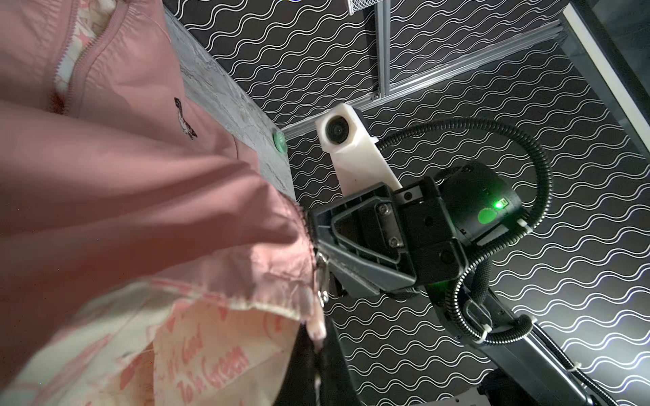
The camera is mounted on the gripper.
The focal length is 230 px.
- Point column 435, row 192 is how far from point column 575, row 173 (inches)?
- Measured point to point, point column 575, row 173 and point column 435, row 192 are 30.3 inches apart.
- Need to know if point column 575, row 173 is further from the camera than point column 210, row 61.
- Yes
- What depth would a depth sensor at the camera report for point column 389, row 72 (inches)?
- Point column 389, row 72 lies at roughly 27.5 inches from the camera.
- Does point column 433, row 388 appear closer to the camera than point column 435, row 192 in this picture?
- No
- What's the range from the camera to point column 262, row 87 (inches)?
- Point column 262, row 87 lies at roughly 26.3 inches from the camera.
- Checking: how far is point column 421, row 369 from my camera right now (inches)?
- By my estimate, point column 421, row 369 is 24.9 inches from the camera.
